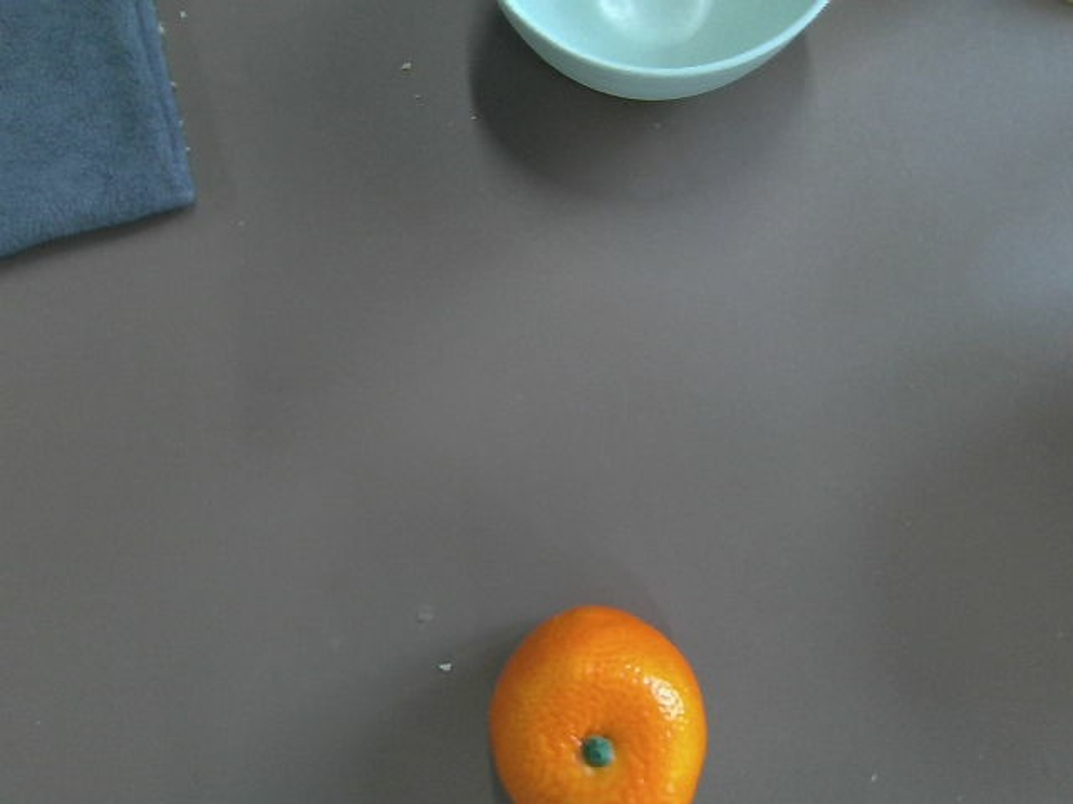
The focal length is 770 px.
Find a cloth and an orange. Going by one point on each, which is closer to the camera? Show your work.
Cloth: at (91, 129), depth ≈ 30.8 cm
Orange: at (597, 704), depth ≈ 23.5 cm
Depths: 23.5 < 30.8
Closer to the camera: orange
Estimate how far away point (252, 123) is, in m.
0.316
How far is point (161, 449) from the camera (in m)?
0.304
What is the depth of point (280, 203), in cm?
31.2
